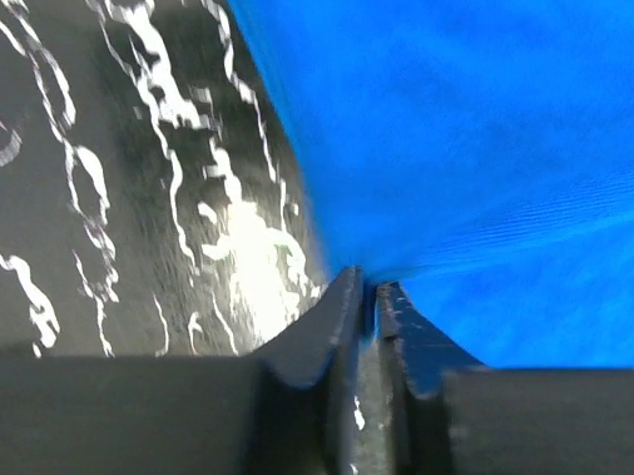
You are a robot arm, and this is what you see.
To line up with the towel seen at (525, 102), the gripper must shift right.
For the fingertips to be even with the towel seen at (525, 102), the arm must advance 13.2 cm.
